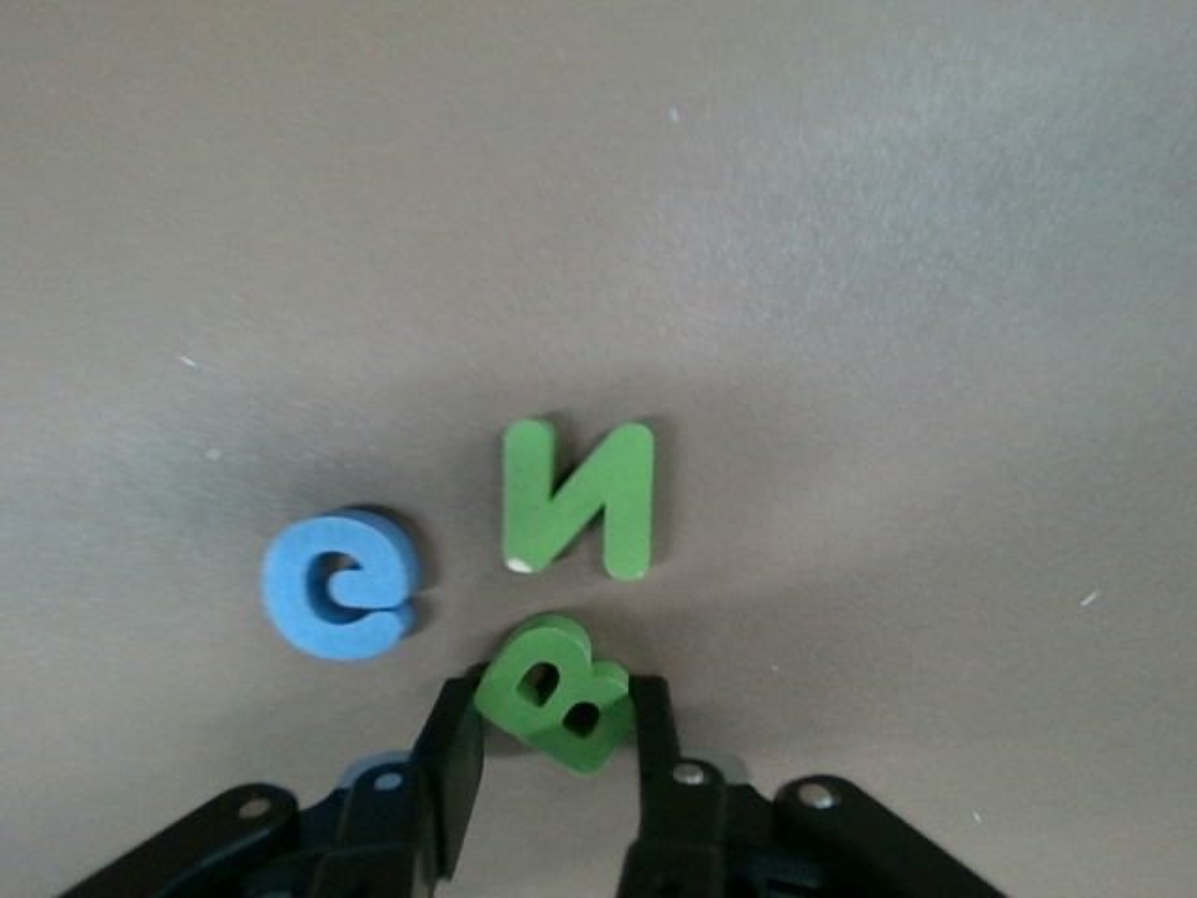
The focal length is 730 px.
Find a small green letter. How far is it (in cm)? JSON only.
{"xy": [612, 481], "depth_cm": 14.2}
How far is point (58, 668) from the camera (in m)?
0.167
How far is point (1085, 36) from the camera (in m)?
0.132
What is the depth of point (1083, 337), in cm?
13.9
